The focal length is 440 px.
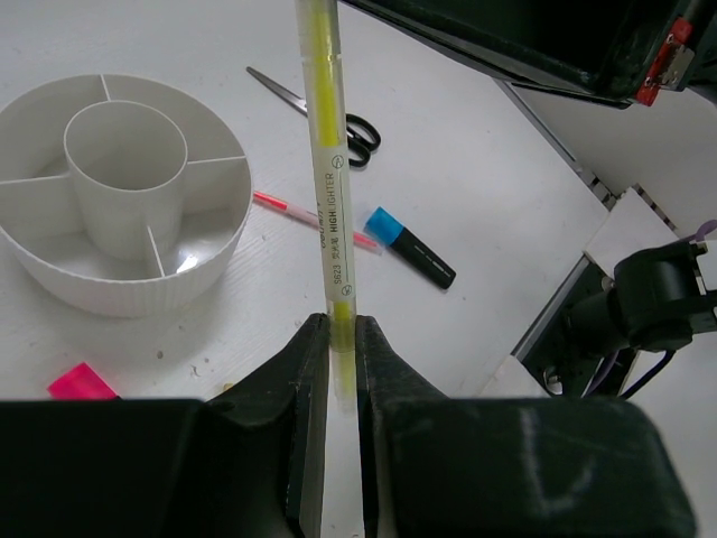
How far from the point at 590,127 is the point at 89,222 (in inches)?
26.34

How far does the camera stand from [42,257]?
294 millimetres

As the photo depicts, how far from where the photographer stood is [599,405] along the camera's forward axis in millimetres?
35

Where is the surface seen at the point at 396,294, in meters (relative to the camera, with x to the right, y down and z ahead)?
(0.033, 0.018, 0.420)

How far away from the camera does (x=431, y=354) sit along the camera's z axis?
411 mm

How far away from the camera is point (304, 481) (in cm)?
7.1

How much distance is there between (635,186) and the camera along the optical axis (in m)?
0.667

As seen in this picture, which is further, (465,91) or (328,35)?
(465,91)

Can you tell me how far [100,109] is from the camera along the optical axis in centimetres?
24.4

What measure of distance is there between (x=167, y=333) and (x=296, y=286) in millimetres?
110

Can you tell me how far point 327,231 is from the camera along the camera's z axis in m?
0.138

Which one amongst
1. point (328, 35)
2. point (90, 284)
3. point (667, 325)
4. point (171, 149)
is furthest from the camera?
point (667, 325)

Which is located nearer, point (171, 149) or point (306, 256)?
point (171, 149)

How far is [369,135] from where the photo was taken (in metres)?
0.481

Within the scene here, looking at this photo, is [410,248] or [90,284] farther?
[410,248]

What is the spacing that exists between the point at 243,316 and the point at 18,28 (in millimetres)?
308

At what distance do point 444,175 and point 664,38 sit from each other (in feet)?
1.344

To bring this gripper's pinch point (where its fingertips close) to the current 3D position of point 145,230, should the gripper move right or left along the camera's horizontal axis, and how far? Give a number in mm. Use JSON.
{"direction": "left", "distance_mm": 126}

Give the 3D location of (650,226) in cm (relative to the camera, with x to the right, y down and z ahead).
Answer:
(42.8, -7.2, 64.4)

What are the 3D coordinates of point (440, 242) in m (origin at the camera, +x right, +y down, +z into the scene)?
(0.084, -0.035, 0.468)

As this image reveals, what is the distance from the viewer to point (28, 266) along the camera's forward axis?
0.244 meters

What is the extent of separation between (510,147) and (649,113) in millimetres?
210

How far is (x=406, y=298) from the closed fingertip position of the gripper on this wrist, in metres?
0.277

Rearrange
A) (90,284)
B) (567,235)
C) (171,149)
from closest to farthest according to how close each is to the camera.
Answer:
1. (90,284)
2. (171,149)
3. (567,235)

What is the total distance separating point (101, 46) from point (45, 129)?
6.57 inches

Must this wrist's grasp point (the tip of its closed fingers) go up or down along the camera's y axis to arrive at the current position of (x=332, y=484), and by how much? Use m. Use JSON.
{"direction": "down", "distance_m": 0.143}

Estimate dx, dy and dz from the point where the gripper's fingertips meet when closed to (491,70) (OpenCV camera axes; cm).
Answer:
(4.5, -7.9, -1.6)
